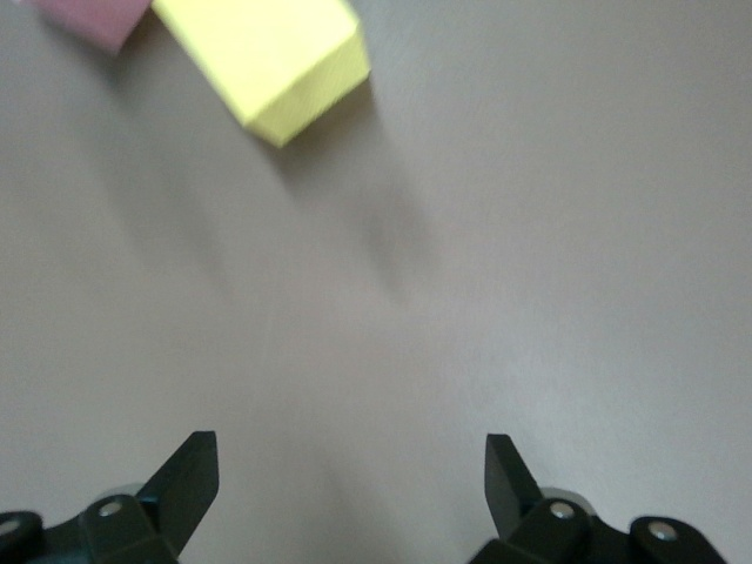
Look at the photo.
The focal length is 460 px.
- Picture the gripper moving 7 centimetres forward the way it points: would its fingertips end up short of the yellow block at (x=280, y=59)? Reply YES or NO.
= NO
- Right or left — which way should the gripper go to line up with the pink block at (x=106, y=22)?
= left
- Which horizontal direction in the frame leads the pink block at (x=106, y=22) to the yellow block at (x=280, y=59)?
= right
- gripper needs to close in on the pink block at (x=106, y=22) — up or down in the frame?
= up
